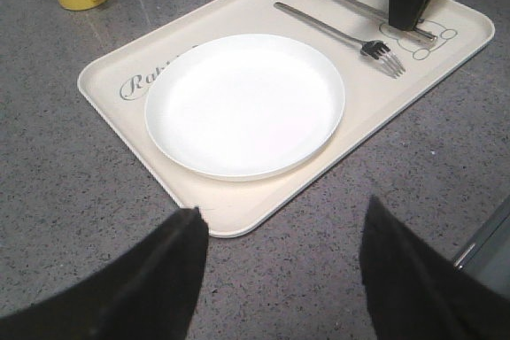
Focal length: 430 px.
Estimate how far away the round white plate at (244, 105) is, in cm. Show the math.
Real span: about 18.1 cm
Edge pixels: (145, 112), (344, 101)
Span in the image = sqrt((344 - 145)^2 + (112 - 101)^2) = 199 px
Depth = focal length * real span / span in the image = 430 * 18.1 / 199 = 39.1 cm
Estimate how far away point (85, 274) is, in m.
0.322
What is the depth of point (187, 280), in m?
0.103
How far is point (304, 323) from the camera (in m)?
0.289
